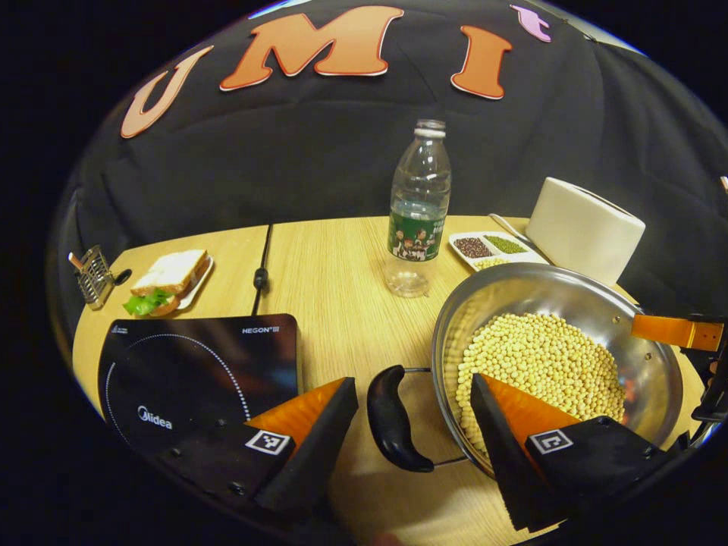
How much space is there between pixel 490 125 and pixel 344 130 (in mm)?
342

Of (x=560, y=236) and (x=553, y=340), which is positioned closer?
(x=553, y=340)

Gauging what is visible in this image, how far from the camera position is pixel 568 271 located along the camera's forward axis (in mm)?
183

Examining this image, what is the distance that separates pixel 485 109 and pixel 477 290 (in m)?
0.532

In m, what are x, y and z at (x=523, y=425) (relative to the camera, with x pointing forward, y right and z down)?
(0.067, 0.064, 0.076)

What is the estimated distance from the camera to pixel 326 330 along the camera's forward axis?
0.756 ft

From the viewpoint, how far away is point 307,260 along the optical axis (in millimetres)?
338

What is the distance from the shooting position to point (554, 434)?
4.9cm

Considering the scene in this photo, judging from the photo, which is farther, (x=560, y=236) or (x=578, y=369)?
(x=560, y=236)

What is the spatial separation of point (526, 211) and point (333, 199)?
565mm

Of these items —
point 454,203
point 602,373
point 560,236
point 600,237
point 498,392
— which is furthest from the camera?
point 454,203

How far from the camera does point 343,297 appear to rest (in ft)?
0.892

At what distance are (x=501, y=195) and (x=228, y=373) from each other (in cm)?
70.2

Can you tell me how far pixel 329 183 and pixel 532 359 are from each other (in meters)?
0.498

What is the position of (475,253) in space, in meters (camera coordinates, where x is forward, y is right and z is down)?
(0.331, 0.165, -0.034)

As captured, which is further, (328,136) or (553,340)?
(328,136)

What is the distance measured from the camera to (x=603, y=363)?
13.4cm

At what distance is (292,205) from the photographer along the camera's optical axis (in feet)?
1.660

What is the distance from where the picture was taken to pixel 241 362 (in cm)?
14.0

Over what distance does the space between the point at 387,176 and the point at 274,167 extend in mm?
246

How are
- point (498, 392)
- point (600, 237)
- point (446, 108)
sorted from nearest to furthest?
point (498, 392) < point (600, 237) < point (446, 108)

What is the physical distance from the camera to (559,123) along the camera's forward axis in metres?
0.384

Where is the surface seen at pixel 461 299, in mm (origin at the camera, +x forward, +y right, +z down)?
(165, 70, 22)
